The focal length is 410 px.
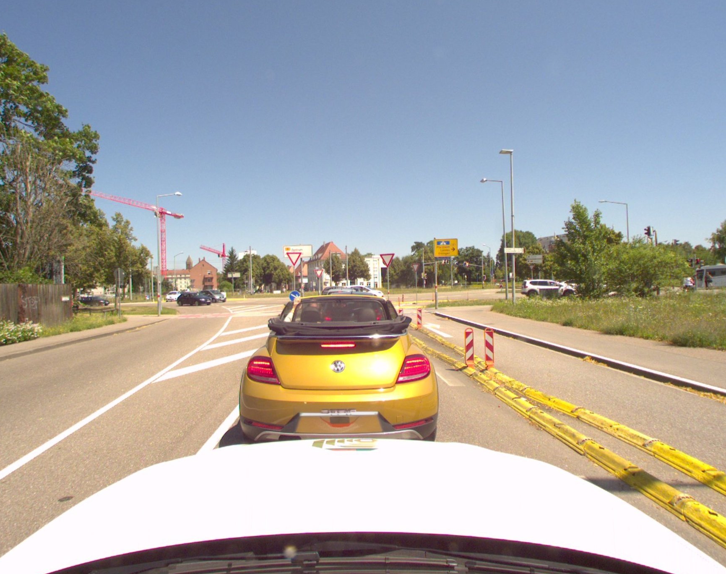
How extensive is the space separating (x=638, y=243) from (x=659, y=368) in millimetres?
21847

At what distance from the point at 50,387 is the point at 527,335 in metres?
11.0

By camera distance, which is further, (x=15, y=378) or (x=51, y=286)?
(x=51, y=286)

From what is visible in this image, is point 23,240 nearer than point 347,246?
Yes

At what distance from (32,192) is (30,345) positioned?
28.0 feet

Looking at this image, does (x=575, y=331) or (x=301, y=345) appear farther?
(x=575, y=331)

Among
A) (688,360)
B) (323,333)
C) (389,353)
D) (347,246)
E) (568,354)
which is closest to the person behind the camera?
(389,353)

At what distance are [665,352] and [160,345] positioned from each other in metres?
12.5

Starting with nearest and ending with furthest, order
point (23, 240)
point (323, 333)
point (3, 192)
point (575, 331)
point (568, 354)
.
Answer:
point (323, 333)
point (568, 354)
point (575, 331)
point (3, 192)
point (23, 240)

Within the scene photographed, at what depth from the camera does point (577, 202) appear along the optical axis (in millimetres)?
23871

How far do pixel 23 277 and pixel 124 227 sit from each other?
77.6 ft

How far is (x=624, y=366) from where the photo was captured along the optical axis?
7.47 meters

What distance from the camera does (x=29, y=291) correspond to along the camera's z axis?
49.3 ft

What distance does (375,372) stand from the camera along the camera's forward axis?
132 inches

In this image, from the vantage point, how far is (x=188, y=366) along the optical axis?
8.04 metres

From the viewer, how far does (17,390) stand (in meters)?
6.46

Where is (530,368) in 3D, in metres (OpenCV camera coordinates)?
(3.02, 1.46, 7.63)

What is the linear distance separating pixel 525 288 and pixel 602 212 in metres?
14.1

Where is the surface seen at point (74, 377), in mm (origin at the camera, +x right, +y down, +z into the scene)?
(-5531, 1702, 7472)

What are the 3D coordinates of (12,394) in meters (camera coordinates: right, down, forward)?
(-5.73, 1.73, 6.30)

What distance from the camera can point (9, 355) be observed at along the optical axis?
10.4m

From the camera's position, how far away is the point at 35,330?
13.8 m

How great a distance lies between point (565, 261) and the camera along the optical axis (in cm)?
2483
